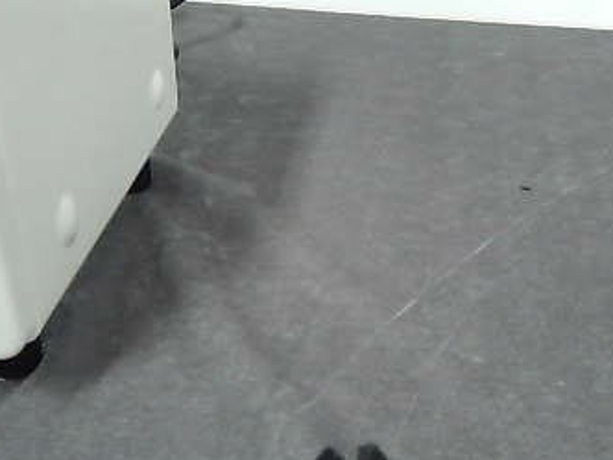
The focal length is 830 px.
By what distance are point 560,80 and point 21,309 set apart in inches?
16.99

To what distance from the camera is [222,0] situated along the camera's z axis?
2.298ft

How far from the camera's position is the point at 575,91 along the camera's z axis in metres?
0.560

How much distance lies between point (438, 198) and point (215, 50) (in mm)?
246

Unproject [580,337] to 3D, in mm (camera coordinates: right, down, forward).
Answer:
(112, 44, 332)

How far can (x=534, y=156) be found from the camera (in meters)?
0.476

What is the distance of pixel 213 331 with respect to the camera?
0.329 meters

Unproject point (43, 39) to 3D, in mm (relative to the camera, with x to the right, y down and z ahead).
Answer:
(-81, -59, 267)

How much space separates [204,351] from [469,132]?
9.91 inches

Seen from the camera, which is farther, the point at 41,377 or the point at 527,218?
the point at 527,218

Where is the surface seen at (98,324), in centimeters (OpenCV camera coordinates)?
(-8.2, 3.7, 33.2)

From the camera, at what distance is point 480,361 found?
1.041 feet

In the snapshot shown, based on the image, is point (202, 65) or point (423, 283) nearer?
point (423, 283)

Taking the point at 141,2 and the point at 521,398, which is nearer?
the point at 521,398

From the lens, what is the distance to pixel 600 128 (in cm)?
50.9

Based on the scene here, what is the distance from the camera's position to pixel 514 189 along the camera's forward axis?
1.440 feet

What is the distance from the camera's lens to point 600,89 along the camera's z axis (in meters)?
0.565

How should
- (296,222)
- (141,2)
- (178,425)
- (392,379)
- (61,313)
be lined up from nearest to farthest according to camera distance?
1. (178,425)
2. (392,379)
3. (61,313)
4. (141,2)
5. (296,222)

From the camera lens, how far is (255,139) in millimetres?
482

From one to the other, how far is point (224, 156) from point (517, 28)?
0.327 m

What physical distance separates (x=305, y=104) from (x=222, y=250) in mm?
177

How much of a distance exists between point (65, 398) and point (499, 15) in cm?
50.5

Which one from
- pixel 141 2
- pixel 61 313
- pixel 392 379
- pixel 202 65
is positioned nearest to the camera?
pixel 392 379
